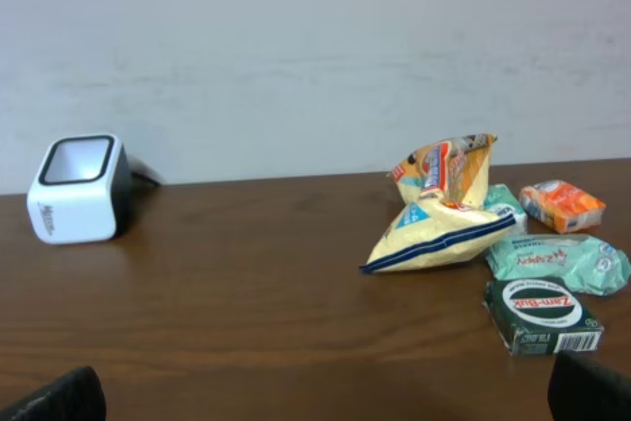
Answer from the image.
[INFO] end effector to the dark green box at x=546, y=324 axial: 18.7 cm
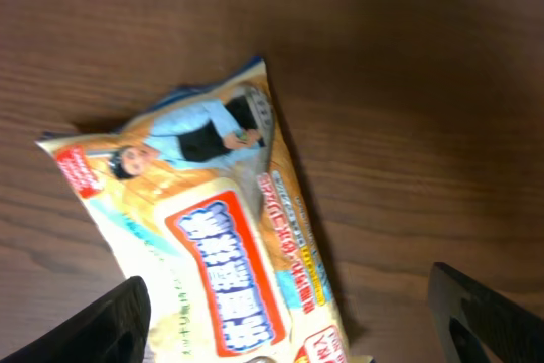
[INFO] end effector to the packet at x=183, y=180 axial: 7.4 cm
